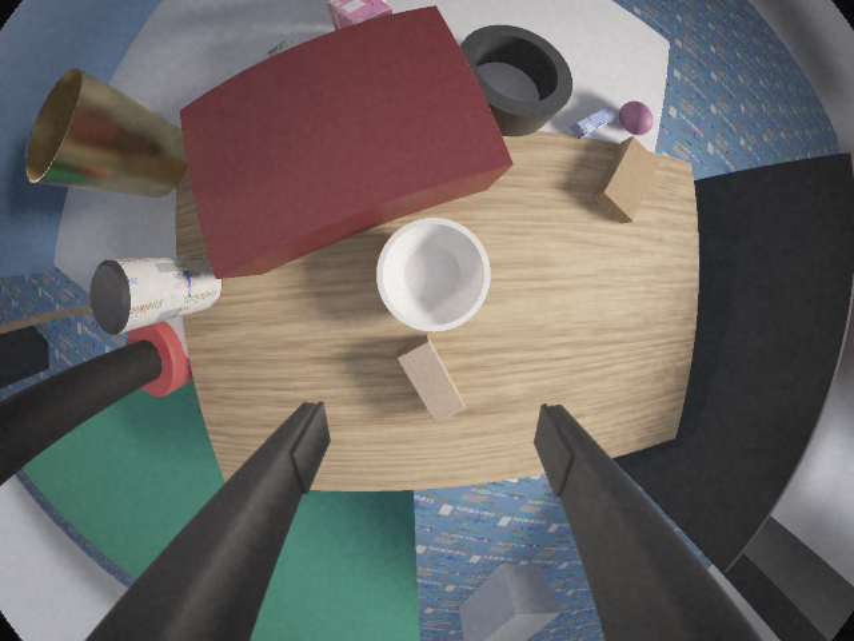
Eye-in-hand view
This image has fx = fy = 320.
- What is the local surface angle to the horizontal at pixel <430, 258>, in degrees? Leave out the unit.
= 0
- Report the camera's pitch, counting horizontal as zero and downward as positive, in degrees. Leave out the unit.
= 80
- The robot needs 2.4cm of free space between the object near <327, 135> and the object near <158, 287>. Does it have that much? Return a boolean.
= True
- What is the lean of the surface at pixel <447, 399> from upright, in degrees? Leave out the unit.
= 90
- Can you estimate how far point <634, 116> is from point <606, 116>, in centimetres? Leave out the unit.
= 3.1
